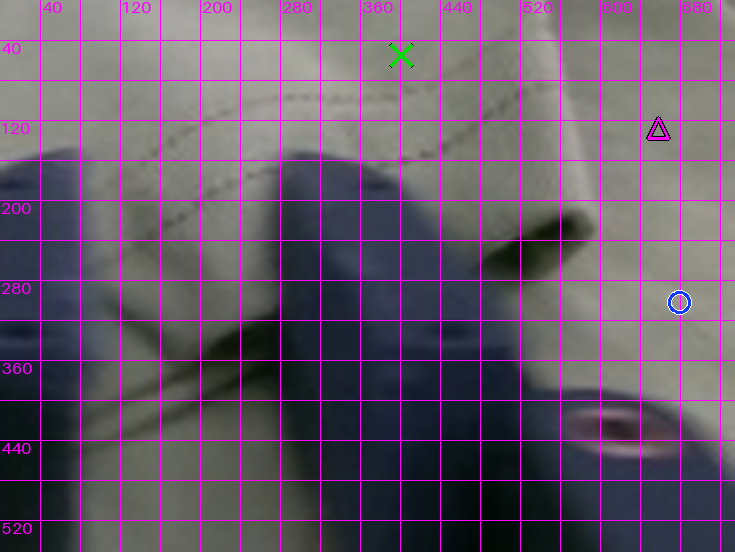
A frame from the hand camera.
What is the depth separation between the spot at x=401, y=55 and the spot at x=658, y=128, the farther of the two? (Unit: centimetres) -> 3.3 centimeters
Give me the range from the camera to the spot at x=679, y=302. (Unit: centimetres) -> 12.5 centimeters
